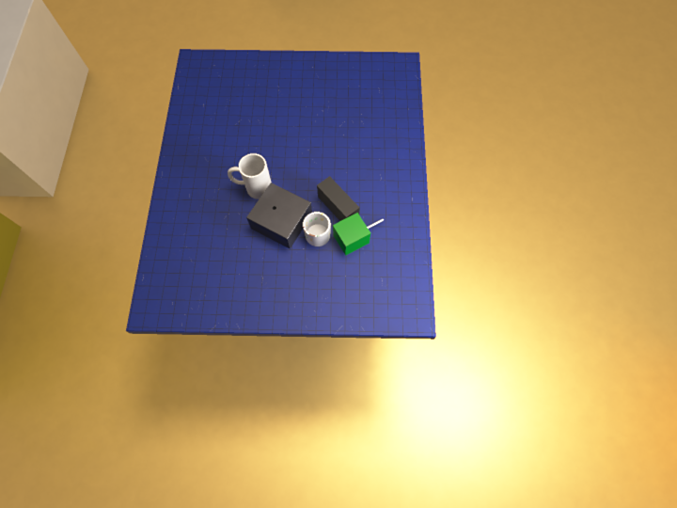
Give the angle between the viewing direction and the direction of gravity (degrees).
approximately 22 deg
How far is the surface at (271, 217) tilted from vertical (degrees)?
approximately 90 deg
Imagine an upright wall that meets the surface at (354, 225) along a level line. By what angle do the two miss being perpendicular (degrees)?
approximately 0 deg
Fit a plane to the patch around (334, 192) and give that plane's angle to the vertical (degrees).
approximately 90 deg
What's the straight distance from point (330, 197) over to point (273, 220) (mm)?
approximately 152 mm
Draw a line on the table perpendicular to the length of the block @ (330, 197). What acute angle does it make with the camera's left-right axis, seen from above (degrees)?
approximately 39 deg
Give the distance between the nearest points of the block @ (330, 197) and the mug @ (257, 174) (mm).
approximately 122 mm
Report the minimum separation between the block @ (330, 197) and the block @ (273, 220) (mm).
approximately 42 mm
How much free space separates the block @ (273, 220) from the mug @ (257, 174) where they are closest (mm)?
approximately 11 mm
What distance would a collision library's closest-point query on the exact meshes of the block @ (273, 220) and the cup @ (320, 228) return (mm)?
approximately 9 mm
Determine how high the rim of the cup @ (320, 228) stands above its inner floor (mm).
approximately 58 mm
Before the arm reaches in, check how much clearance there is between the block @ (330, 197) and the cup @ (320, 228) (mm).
approximately 35 mm
